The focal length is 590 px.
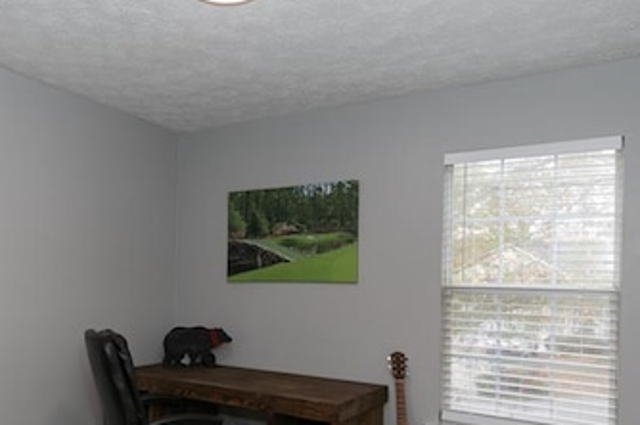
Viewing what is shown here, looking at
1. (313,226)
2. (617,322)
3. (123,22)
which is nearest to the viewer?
(123,22)

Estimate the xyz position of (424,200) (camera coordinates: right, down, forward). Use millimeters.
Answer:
(518, -52, 3258)

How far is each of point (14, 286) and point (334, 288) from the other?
5.73 feet

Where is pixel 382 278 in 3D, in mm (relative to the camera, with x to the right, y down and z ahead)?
(318, 369, 3306)

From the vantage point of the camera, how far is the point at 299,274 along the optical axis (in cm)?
353

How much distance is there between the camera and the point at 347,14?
2.36 m

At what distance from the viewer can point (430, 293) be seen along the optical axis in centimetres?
318

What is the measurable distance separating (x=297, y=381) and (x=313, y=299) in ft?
1.66

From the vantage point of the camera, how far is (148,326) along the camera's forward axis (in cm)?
361

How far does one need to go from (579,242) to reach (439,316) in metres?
0.71

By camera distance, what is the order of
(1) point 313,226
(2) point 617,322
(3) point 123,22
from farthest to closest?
(1) point 313,226, (2) point 617,322, (3) point 123,22

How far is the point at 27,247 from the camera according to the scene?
9.17 feet

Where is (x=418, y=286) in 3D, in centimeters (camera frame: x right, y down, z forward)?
(49, 40, 321)

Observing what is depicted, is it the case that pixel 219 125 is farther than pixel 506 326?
Yes

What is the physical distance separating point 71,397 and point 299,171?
186cm

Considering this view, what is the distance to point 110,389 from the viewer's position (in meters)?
2.39

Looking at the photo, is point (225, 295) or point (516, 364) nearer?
point (516, 364)

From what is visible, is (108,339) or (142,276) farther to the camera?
(142,276)

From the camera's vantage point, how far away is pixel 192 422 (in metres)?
2.52

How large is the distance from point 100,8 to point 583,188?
2.24m

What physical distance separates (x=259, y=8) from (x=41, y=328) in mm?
1901

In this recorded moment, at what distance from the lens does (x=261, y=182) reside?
3.71 m

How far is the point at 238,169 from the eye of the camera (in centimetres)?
379
